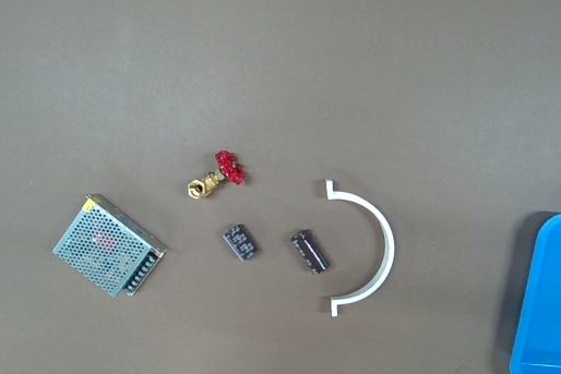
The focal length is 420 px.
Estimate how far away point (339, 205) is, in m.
0.607
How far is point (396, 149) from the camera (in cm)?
58.7
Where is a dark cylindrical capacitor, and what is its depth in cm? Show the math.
Location: (309, 251)
Endpoints: (297, 232), (324, 271)
Apparent size = sqrt((324 - 297)**2 + (271 - 232)**2) = 47 px
Physical size ~ 6.7 cm
Depth = focal length * physical size / apparent size = 420 * 6.7 / 47 = 59.9 cm
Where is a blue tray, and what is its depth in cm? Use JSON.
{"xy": [534, 305], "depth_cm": 62.6}
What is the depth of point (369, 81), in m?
0.569
